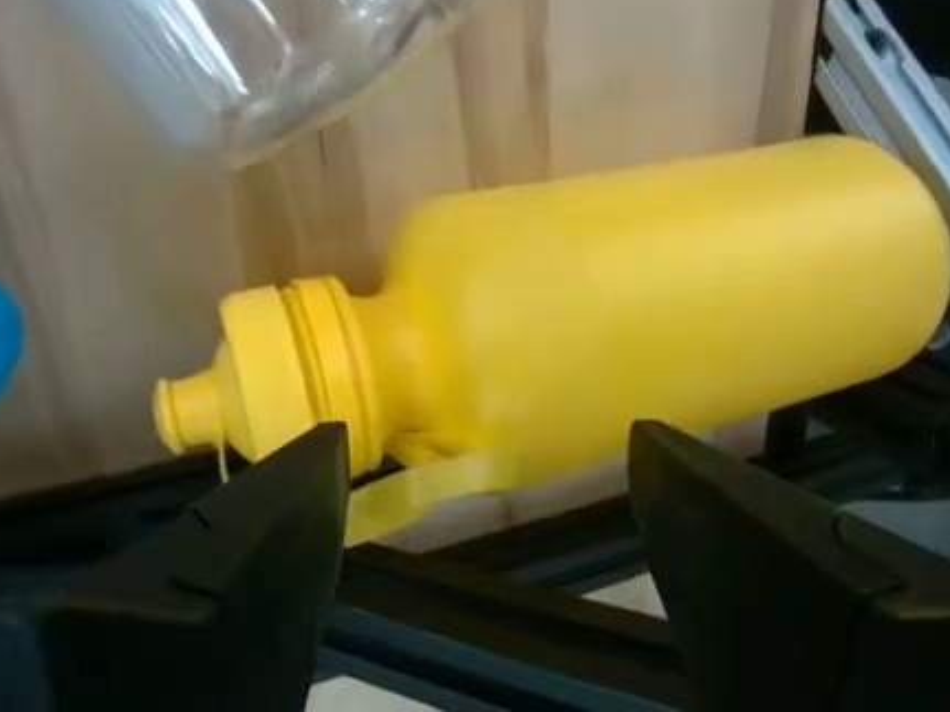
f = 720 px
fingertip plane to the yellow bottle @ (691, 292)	57mm
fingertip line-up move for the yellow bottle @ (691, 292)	Right: 49mm / up: 7mm
